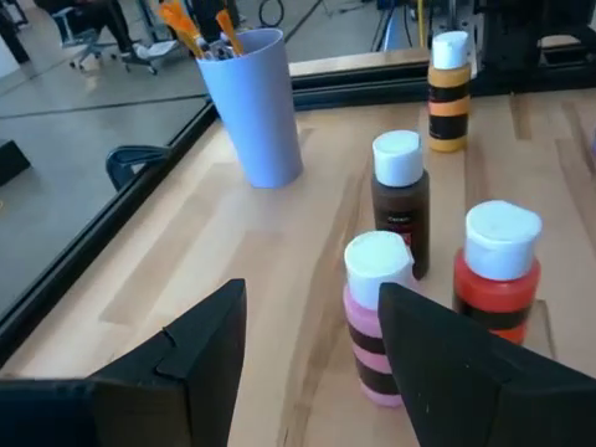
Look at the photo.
Question: How close are the fingertips to the cap at column 503, row 225, distance-wise, in cm? Answer in JSON.
Answer: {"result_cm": 9.4}

Question: Between the red bottle at column 498, row 267 and the brown bottle at column 401, row 180, which lies closer to the gripper fingers? Answer in JSON.
Answer: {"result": "red bottle"}

Question: Checking: how far is the pink bottle at column 379, row 261 from my camera right now, in cm? Answer in JSON.
Answer: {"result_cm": 15.7}

